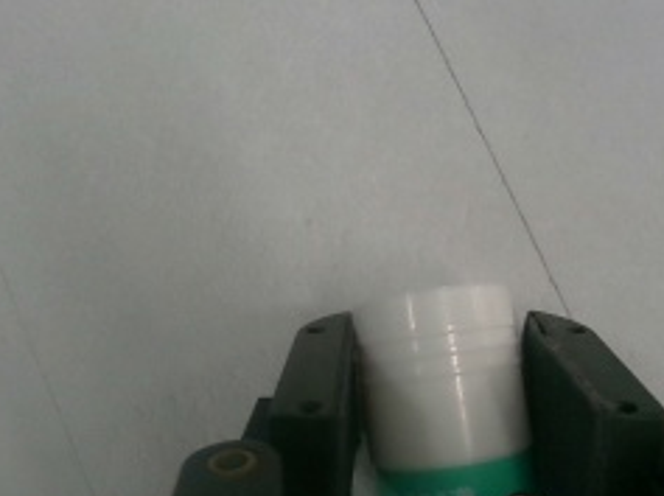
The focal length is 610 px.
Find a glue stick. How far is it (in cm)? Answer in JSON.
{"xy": [438, 337], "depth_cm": 8.2}
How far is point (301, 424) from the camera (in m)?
0.07
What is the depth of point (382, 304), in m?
0.09
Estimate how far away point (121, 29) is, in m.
0.11
